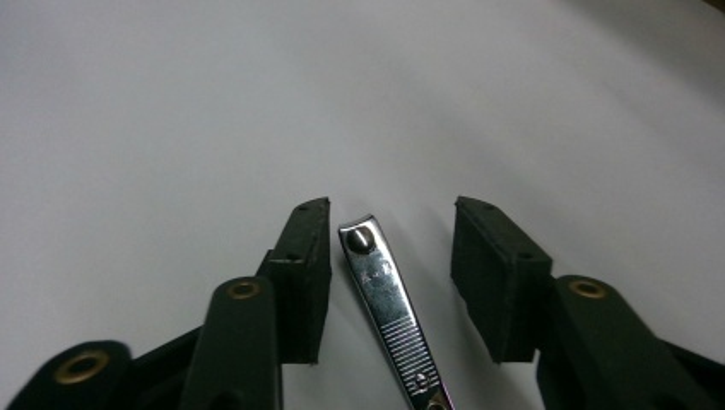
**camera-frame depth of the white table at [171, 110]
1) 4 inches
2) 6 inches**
2)

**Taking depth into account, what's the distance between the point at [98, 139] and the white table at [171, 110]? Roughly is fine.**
1 inch.

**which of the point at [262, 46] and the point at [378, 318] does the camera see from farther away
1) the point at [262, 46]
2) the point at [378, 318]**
1)

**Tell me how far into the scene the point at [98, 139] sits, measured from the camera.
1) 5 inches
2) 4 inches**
1)

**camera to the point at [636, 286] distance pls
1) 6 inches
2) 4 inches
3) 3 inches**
2)

